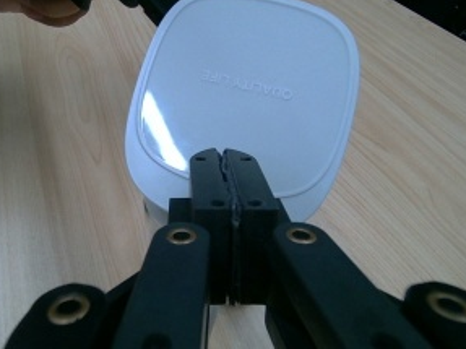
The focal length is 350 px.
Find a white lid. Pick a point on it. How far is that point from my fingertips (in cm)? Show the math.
Where the fingertips would meet: pixel (218, 181), depth: about 11.2 cm
White lid: pixel (247, 85), depth: about 12.6 cm
Ahead = object depth - fingertip depth = 12.6 - 11.2 = 1.4 cm
Right of the fingertips: about 1.1 cm
Down from the fingertips: about -3.3 cm
Total distance = sqrt(ahead^2 + right^2 + down^2) = sqrt(1.4^2 + 1.1^2 + (-3.3)^2) = 3.7 cm
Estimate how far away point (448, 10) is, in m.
1.40
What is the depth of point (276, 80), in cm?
12.2
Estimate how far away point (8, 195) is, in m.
0.24
